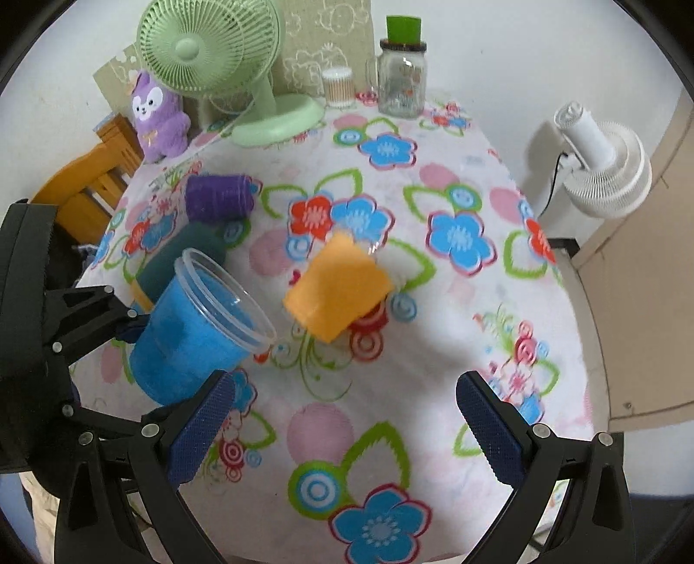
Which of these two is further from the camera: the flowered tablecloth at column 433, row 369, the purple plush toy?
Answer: The purple plush toy.
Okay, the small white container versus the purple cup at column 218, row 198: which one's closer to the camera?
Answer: The purple cup.
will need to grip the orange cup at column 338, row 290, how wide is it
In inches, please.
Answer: 2.9 inches.
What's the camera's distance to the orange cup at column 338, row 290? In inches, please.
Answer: 7.6 inches.
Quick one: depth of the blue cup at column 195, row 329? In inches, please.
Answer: 4.6 inches.
